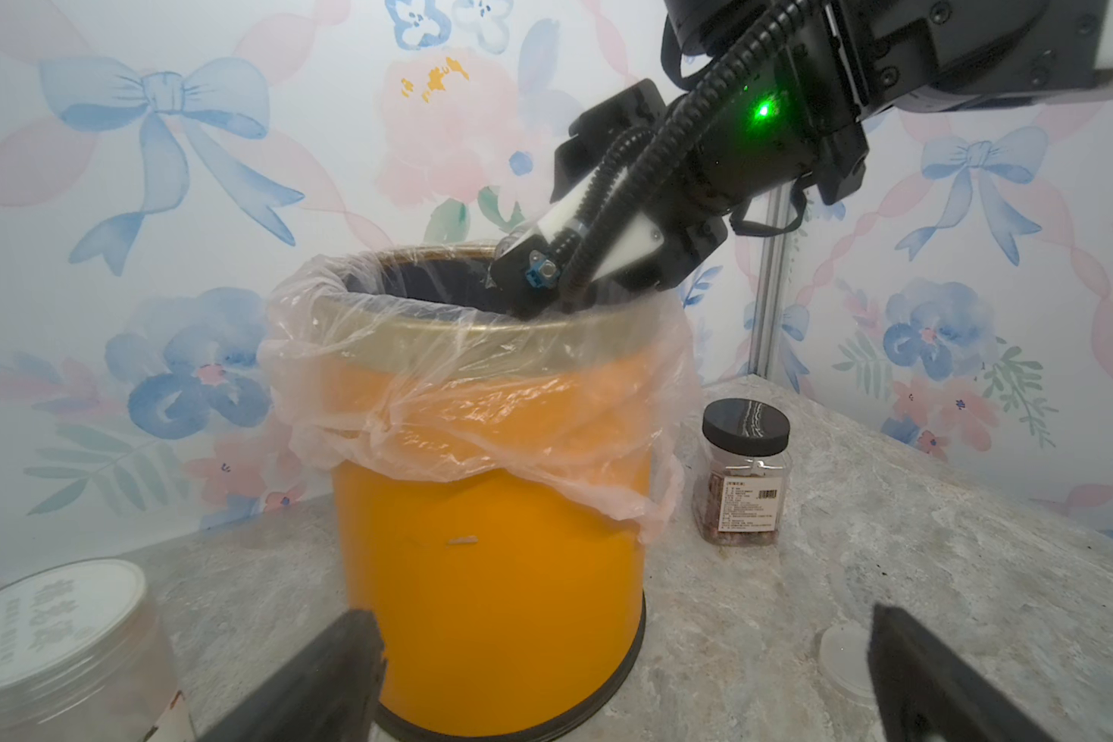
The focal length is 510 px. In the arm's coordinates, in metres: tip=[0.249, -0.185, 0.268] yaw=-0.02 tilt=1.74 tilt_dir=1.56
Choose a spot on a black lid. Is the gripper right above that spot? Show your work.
Black lid: pixel (747, 426)
Where the gripper would land: below the picture
Error right in the picture ~ 0.120 m
Error up in the picture ~ 0.370 m
Picture right, in the arm's axes = (cos(yaw), sin(yaw)) = (cos(-0.02), sin(-0.02)) = (1.000, -0.020)
Picture up, in the arm's axes = (-sin(yaw), cos(yaw)) = (0.020, 1.000)
Move = error right * picture right + error up * picture up = 0.120 * (1.000, -0.020) + 0.370 * (0.020, 1.000) = (0.127, 0.368) m
Target = tip + move = (0.249, -0.185) + (0.127, 0.368) = (0.376, 0.183) m
Distance to move = sqrt(0.127**2 + 0.368**2) = 0.389 m
Lined up (within 0.02 m)? 0.389 >= 0.02, so no
